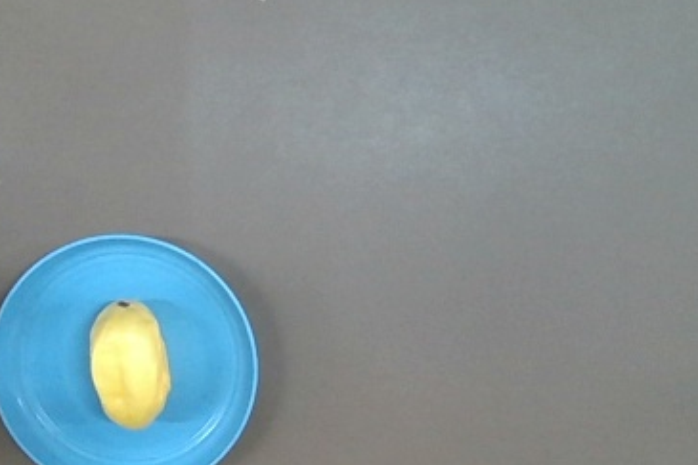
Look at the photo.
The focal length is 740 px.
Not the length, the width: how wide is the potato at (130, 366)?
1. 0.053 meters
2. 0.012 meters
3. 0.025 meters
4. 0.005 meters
1
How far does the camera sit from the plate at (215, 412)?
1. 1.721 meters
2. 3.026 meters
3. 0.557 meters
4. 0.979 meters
3
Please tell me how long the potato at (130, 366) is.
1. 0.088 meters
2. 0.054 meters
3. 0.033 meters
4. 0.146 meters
1
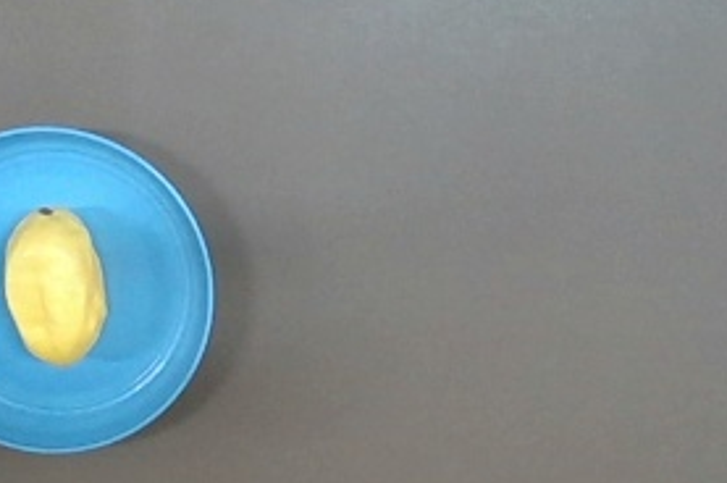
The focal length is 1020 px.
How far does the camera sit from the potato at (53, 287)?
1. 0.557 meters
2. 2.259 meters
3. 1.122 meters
1
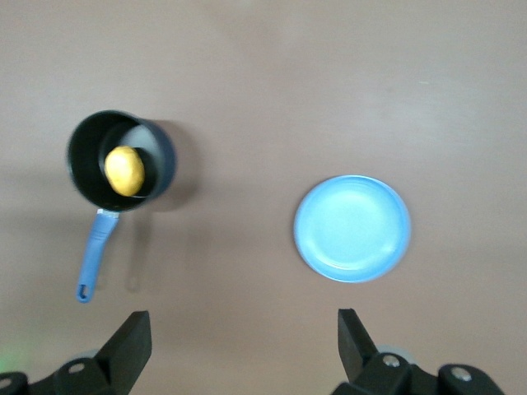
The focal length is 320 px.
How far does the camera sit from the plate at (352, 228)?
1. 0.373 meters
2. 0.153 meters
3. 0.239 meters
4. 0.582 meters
4
